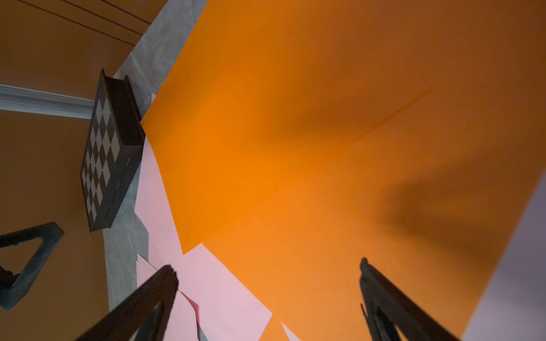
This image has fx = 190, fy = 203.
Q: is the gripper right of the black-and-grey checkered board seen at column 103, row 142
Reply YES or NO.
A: YES.
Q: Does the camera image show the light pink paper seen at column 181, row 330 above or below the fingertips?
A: Below.
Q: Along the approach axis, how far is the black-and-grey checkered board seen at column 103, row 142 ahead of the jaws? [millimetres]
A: 273mm.
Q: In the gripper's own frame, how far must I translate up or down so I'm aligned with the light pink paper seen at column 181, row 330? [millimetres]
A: Down 234mm.
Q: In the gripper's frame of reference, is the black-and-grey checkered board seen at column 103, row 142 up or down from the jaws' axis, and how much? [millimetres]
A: Down 35mm.
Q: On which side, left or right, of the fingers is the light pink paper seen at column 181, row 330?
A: Left.
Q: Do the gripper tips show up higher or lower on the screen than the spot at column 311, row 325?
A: Higher.
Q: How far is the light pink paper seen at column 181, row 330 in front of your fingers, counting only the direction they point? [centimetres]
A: 8.5cm.
